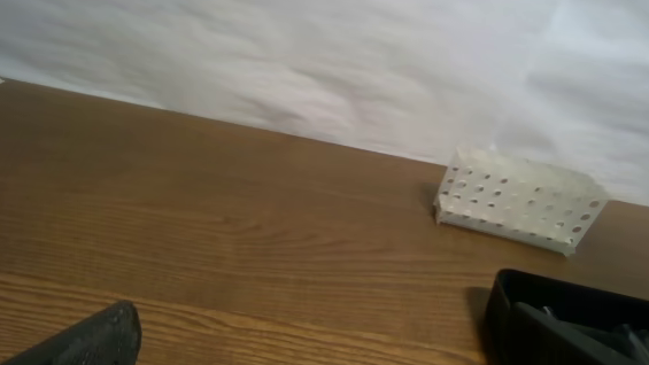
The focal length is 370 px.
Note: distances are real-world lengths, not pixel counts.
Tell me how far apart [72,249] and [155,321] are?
11.3 cm

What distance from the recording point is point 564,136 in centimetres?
62.2

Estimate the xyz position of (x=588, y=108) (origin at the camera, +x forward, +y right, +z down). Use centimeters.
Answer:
(59.8, 42.1, -11.8)

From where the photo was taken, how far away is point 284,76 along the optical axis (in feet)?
1.936

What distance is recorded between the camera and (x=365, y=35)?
55.6 cm

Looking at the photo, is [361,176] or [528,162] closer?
[528,162]

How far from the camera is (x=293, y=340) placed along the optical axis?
290mm

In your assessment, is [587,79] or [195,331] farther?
[587,79]

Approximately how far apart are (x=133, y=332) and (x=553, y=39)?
647 millimetres

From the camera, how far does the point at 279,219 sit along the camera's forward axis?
1.389 ft

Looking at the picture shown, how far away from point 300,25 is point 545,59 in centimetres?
37.1

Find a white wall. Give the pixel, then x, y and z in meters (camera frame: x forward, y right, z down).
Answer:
(302, 49), at (0.569, -0.034, -0.202)

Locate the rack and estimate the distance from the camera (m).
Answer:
(519,199), 0.467 m

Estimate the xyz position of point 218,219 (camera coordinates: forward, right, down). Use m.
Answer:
(0.401, -0.115, 0.041)

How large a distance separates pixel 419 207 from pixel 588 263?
0.721 ft

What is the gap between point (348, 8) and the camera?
539 millimetres

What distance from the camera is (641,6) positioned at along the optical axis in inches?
20.80

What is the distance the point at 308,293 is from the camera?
337 millimetres

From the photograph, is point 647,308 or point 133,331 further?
point 647,308
